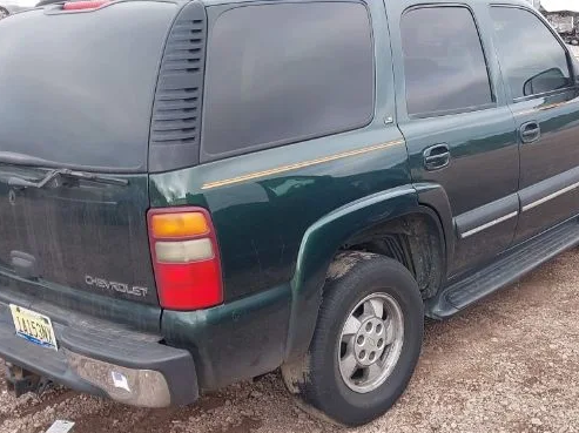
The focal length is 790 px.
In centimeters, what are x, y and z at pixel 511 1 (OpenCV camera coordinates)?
(133, -129, 467)

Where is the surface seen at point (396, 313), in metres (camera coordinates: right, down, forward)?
(0.49, 0.45, 3.62)

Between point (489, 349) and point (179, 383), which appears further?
point (489, 349)

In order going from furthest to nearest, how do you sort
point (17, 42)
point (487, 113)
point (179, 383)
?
point (487, 113)
point (17, 42)
point (179, 383)

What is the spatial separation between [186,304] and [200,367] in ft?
0.83

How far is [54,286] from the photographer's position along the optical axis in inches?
126

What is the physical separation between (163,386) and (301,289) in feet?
2.09

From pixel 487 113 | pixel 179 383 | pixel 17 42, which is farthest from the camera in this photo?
pixel 487 113

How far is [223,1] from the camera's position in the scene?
2.99 metres

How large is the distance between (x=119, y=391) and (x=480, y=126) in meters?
2.21

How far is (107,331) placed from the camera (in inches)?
118

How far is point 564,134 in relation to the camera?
15.3 ft

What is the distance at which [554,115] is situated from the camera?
459 centimetres

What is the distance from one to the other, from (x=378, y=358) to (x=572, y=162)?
2.08 m

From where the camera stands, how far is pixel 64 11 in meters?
3.35

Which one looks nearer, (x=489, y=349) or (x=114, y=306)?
(x=114, y=306)

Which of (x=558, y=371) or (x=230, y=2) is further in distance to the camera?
(x=558, y=371)

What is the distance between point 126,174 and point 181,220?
255mm

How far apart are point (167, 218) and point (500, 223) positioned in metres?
2.12

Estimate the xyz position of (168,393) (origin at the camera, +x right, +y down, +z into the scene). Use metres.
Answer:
(-0.43, 0.63, 2.83)

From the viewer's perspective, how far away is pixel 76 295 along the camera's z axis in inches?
122

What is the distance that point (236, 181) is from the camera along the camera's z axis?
2845mm

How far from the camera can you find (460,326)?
4.59 m
